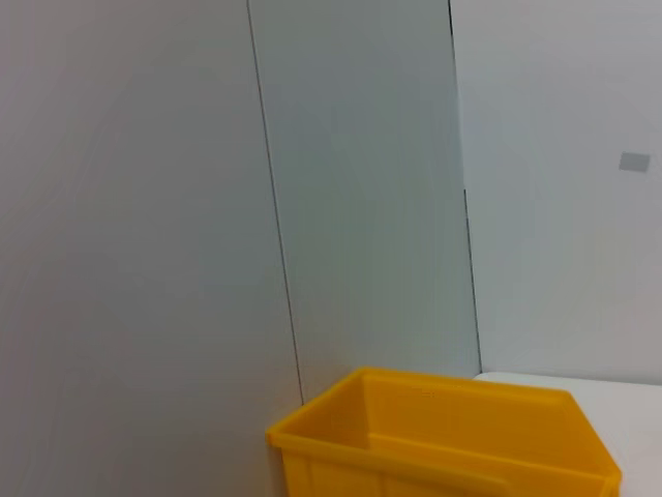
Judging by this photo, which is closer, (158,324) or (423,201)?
(158,324)

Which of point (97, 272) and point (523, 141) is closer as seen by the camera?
point (97, 272)

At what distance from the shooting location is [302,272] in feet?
1.66

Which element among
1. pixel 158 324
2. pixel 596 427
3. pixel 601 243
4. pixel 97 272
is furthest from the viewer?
pixel 601 243

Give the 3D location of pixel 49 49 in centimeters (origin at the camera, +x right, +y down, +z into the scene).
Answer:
(-13.7, -10.1, 31.9)

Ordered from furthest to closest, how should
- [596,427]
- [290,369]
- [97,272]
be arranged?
[596,427] → [290,369] → [97,272]

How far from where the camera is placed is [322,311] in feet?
1.74

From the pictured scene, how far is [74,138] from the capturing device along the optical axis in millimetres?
331

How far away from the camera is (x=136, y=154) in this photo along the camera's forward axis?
1.197 ft

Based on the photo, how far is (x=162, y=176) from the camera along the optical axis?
38.2cm

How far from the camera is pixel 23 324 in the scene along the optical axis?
12.10 inches

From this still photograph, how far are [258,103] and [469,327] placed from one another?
1.597ft

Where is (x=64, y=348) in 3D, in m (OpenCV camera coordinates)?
(-0.133, 0.050, 0.326)

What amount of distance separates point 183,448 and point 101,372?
8.4 cm

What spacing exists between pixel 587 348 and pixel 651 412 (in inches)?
4.80

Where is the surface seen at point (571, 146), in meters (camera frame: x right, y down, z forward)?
(0.288, -0.121, 0.739)

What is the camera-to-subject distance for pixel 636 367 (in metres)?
0.76

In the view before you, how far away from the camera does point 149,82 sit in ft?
1.22

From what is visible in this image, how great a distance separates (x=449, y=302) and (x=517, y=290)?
0.10 meters

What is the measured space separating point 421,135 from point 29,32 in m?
0.47

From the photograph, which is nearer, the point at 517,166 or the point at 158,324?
the point at 158,324

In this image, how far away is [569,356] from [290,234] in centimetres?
47.7

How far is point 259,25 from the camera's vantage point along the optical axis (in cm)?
46.0
